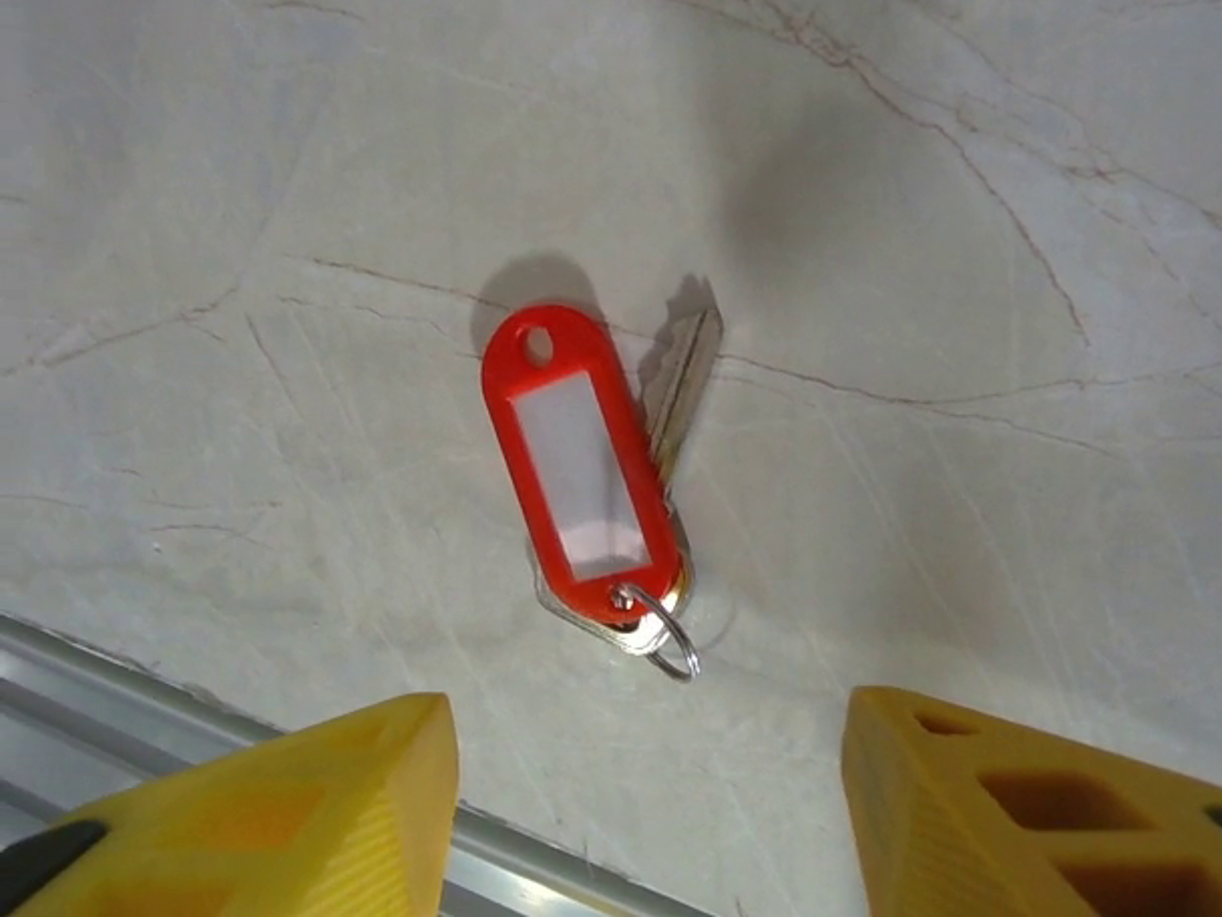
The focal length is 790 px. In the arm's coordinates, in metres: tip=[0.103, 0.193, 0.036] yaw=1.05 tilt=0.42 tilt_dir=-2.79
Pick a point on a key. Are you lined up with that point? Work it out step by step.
Key: at (686, 391)
Spot straight below the gripper: (706, 633)
Offset right in the image ≈ -0.003 m
Offset up in the image ≈ 0.037 m
Image right, in the arm's axes = (cos(yaw), sin(yaw)) = (cos(1.05), sin(1.05)) = (0.498, 0.867)
Image up, in the arm's axes = (-sin(yaw), cos(yaw)) = (-0.867, 0.498)
Move = offset right · image right + offset up · image up = -0.003 · (0.498, 0.867) + 0.037 · (-0.867, 0.498) = (-0.034, 0.016) m
New position = tip + move = (0.103, 0.193) + (-0.034, 0.016) = (0.069, 0.209) m
Length of the move = √((-0.034)² + 0.016²) = 0.038 m
Lined up (within 0.02 m)? 0.038 ≥ 0.02, so no
